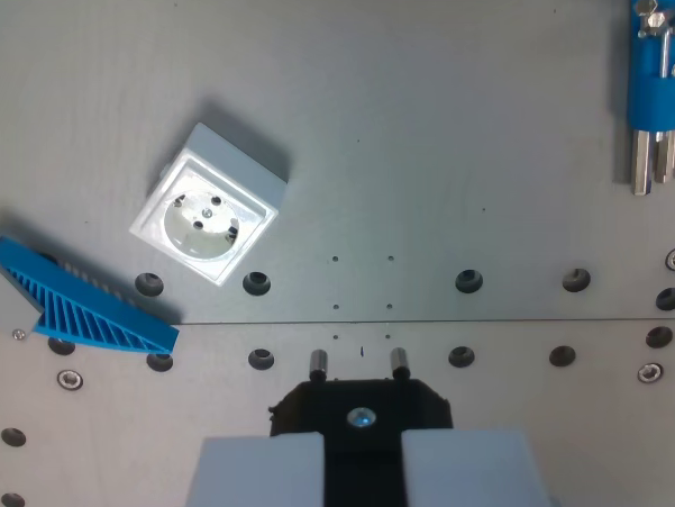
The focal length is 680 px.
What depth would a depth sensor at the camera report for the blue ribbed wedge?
roughly 42 cm

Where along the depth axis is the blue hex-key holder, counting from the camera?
roughly 37 cm

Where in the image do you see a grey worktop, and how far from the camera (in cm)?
434,157, 41 cm

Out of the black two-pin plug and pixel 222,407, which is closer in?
The camera can't see the black two-pin plug from here.

